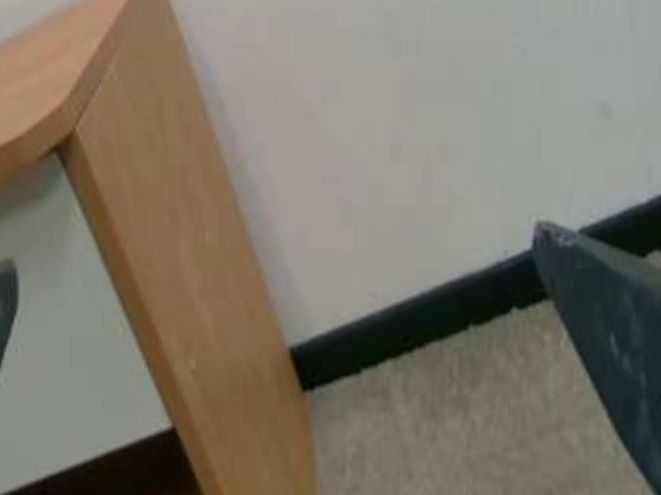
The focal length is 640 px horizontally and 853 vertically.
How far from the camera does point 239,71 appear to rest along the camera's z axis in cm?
69.4

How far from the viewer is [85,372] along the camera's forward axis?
0.38 meters

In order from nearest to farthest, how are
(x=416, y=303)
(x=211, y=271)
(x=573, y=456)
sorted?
(x=211, y=271) < (x=573, y=456) < (x=416, y=303)

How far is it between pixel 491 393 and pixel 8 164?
23.04 inches

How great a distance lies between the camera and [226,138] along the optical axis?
718mm

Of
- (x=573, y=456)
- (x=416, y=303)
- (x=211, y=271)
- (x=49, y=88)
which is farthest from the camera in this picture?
(x=416, y=303)

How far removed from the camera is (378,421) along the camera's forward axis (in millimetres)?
779

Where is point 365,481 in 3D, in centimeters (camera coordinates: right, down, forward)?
(3.5, 19.1, 72.4)

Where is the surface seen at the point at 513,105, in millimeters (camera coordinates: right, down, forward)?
(204, -123, 758)

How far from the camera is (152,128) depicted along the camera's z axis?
1.520 feet

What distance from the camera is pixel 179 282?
1.445ft

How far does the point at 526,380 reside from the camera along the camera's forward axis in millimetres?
757

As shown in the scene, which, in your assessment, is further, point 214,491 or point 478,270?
point 478,270

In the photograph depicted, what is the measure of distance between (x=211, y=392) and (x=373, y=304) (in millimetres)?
406

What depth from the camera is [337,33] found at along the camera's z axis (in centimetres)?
69.6

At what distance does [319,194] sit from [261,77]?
0.13 metres

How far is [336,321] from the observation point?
0.84 m

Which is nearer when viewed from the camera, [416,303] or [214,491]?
[214,491]

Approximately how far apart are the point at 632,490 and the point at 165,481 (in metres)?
0.46

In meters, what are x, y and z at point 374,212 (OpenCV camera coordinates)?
(0.050, -0.033, 0.785)

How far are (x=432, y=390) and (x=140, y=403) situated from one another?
45.8cm

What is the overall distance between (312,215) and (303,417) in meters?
0.18
